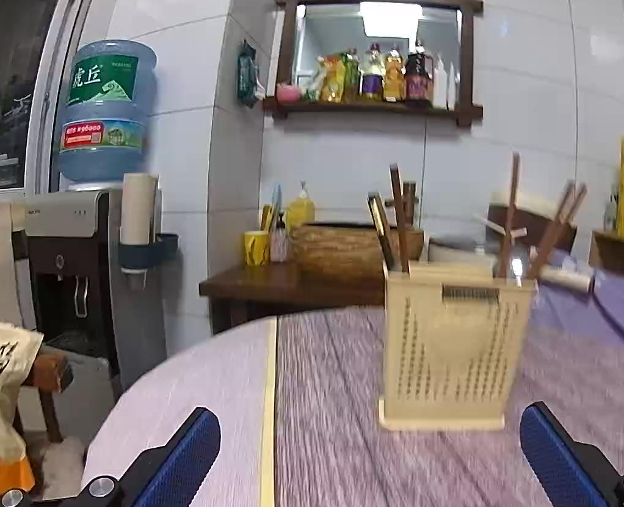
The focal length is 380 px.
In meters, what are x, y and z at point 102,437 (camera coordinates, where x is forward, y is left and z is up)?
(0.300, 0.219, -0.171)

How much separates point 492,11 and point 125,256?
1502 mm

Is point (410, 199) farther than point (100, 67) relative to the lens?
Yes

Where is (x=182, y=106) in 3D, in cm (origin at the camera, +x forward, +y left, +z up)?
(99.6, 38.6, 43.2)

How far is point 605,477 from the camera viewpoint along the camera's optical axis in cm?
5.3

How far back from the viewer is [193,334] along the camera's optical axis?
1.080 metres

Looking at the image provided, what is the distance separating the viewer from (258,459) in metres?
0.291

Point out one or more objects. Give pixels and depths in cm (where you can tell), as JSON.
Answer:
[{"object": "beige perforated utensil holder", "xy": [455, 344], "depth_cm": 31.3}, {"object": "water dispenser", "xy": [91, 256]}, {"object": "woven basket", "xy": [348, 250], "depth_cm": 91.9}]

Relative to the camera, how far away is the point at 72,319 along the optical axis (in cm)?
85.2

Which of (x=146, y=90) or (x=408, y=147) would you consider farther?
(x=408, y=147)

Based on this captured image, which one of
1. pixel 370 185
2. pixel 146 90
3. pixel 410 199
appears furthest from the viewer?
pixel 370 185

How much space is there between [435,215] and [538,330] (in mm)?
731

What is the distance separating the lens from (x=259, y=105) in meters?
1.296

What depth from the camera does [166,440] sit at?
1.013ft

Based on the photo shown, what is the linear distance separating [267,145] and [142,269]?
721 millimetres

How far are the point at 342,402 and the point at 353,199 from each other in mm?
1017

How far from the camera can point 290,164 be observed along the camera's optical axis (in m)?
1.364

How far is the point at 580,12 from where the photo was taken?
1.028 metres
